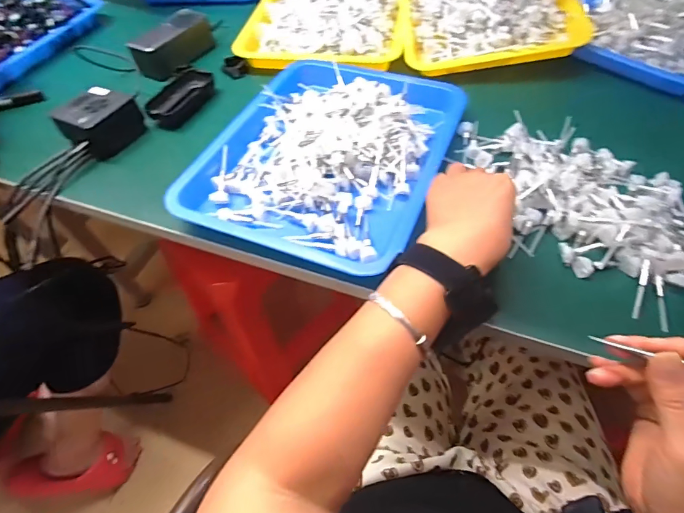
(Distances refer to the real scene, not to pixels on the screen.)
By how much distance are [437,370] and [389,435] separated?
147 millimetres

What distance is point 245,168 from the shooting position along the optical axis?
0.476 m

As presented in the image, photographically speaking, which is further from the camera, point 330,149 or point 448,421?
point 448,421

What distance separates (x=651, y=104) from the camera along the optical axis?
1.837 feet

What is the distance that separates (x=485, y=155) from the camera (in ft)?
1.458

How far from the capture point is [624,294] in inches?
13.81

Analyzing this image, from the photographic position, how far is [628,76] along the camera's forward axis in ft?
1.836

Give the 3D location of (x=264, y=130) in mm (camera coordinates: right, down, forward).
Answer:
(-100, -163, 517)

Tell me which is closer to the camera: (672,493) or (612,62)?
(672,493)

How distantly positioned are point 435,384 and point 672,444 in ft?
1.201

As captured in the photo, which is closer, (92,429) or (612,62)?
(612,62)

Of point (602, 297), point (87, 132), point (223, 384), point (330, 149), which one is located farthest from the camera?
point (223, 384)

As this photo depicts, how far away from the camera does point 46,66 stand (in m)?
0.713

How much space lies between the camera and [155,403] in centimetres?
105.8

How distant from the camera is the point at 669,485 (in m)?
0.225

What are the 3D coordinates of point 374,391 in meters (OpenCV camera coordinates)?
(0.023, 0.090, 0.264)

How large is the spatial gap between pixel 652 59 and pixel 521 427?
21.68 inches

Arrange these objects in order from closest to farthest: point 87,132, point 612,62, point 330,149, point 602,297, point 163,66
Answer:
point 602,297, point 330,149, point 87,132, point 612,62, point 163,66

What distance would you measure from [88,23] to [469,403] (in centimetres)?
94.6

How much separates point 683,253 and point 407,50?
17.54 inches

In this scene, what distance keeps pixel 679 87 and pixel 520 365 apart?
43.9 cm

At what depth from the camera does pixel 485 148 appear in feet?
1.562

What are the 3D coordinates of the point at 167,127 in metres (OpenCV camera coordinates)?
(-0.243, -0.181, 0.563)
